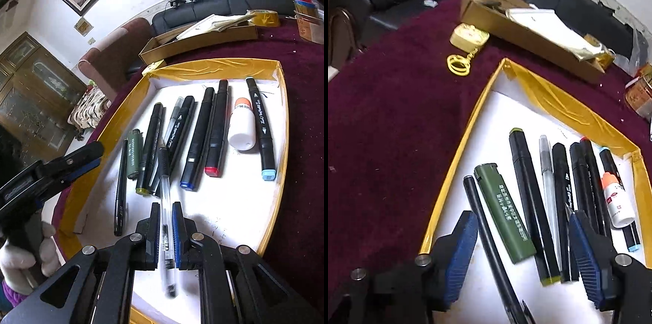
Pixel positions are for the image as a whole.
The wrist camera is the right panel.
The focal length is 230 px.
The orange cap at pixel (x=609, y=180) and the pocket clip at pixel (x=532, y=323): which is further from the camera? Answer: The orange cap
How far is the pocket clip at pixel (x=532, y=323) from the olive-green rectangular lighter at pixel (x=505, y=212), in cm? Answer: 8.5 centimeters
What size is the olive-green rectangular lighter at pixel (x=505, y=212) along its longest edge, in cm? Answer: 7.8 centimeters
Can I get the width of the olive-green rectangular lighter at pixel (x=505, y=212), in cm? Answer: 1.9 centimeters
